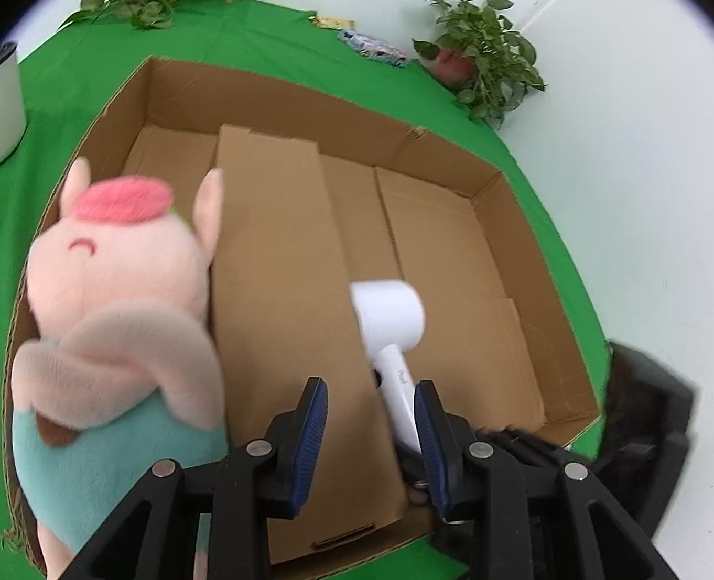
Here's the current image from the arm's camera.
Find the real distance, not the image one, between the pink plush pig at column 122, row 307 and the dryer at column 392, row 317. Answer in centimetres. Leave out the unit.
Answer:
15.8
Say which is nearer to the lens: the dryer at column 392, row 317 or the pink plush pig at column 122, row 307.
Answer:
pink plush pig
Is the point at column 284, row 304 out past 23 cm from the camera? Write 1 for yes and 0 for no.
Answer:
0
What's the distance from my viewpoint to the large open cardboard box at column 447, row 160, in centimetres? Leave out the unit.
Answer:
38.5
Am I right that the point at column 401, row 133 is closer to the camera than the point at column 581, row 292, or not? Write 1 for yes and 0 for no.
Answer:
1
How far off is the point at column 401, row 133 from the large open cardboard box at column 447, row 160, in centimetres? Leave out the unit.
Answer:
8.4
